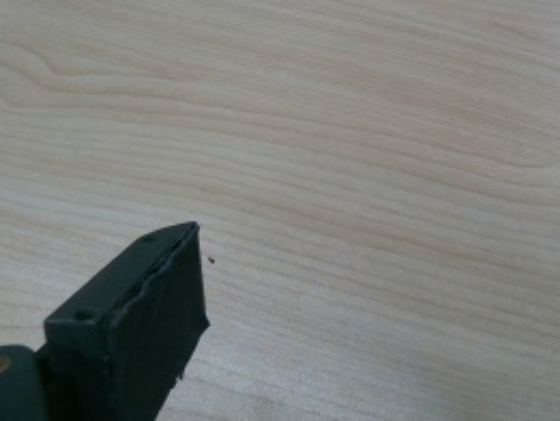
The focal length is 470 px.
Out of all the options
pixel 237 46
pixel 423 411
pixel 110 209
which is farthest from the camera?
pixel 237 46

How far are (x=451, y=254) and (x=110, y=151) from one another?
137 mm

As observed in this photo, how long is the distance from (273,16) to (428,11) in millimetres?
81

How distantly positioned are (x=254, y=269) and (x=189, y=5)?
6.72 inches

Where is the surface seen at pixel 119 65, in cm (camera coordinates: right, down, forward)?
(-7.4, -6.8, 23.1)

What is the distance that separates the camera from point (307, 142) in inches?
7.38

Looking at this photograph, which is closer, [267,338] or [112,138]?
[267,338]

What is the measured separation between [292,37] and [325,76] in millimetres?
35

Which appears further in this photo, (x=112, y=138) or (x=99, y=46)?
(x=99, y=46)

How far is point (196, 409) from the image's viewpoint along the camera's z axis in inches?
5.10

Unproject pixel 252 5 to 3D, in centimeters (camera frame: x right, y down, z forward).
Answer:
(-1.4, -11.0, 25.5)

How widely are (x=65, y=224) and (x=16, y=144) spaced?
2.05 inches

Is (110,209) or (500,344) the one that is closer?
(500,344)

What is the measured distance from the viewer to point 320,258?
0.507 ft

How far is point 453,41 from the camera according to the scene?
0.22m

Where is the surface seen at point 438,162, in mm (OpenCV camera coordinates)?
(62, -19, 175)

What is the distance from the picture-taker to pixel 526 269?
0.14 meters

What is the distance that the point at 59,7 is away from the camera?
26.8cm

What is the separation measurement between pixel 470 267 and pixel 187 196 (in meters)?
0.10

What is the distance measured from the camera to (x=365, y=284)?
0.15 m

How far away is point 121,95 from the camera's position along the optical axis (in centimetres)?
21.7

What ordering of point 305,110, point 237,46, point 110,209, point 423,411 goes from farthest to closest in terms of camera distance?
point 237,46, point 305,110, point 110,209, point 423,411

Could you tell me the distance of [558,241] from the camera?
14.7cm
